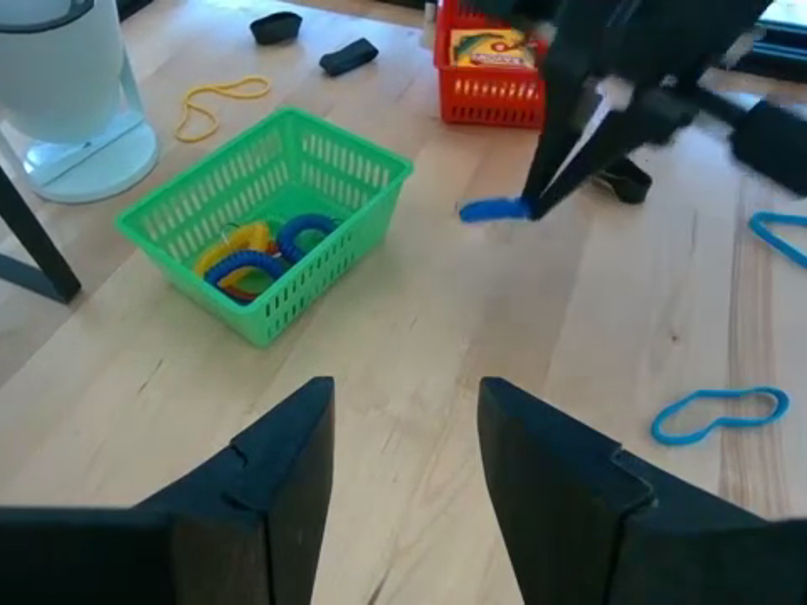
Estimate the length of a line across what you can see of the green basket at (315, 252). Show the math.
Actual span ≈ 11.5 cm
Edges: (220, 149), (340, 276)
Span in the image = sqrt((340 - 220)^2 + (276 - 149)^2) = 175 px
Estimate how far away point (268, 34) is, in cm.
54.8
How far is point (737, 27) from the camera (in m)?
0.212
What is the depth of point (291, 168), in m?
0.404
